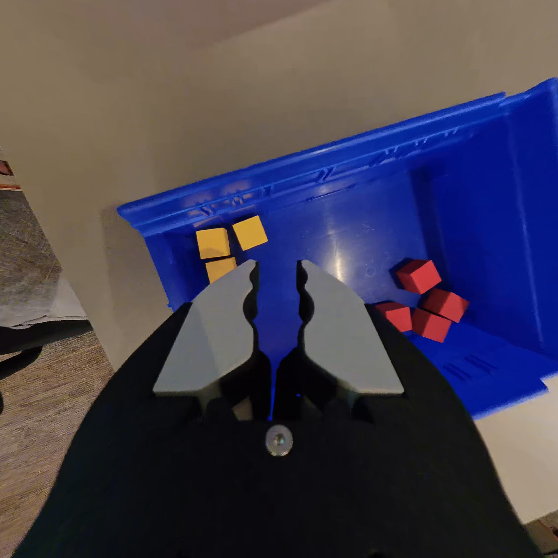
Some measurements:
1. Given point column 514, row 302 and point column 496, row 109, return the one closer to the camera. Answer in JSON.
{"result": "point column 496, row 109"}
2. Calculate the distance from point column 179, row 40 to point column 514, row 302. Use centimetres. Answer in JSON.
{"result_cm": 38.3}
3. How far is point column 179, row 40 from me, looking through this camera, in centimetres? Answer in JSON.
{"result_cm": 21.3}
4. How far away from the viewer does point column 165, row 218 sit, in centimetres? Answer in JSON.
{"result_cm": 16.4}
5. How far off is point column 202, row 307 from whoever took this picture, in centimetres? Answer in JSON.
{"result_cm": 9.2}
